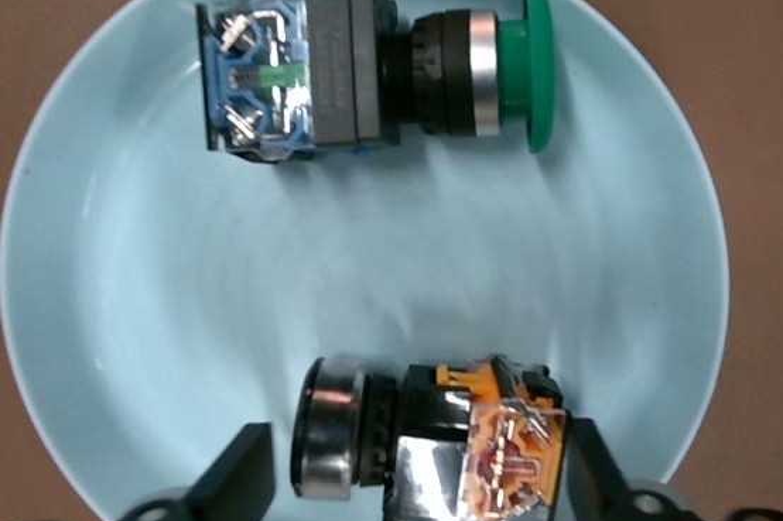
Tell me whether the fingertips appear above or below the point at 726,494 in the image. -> Above.
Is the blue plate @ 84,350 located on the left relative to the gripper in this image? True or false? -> True.
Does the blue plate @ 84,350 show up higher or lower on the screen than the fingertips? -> Higher.
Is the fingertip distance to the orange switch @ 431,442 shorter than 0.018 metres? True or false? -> False.
